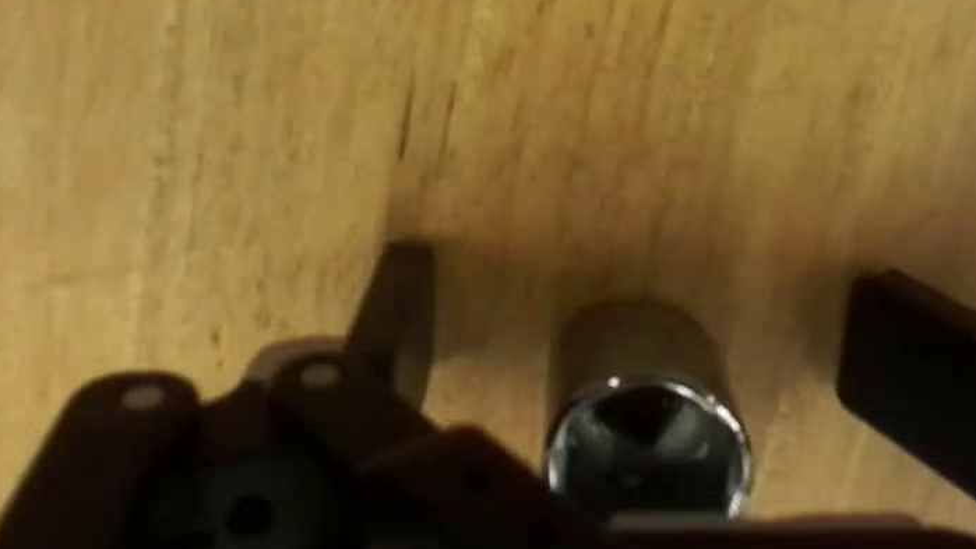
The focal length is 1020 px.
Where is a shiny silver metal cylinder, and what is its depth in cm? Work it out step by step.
Position in the image: (649, 446)
Opposite edges: (550, 409), (734, 407)
Span in pixels = √((734 − 550)² + (409 − 407)²) = 184 px
True span ≈ 2.5 cm
Depth = focal length × true span / span in pixels = 1020 × 2.5 / 184 = 13.9 cm
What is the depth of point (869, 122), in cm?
15.0
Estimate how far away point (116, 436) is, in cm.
10.4
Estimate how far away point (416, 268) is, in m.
0.151
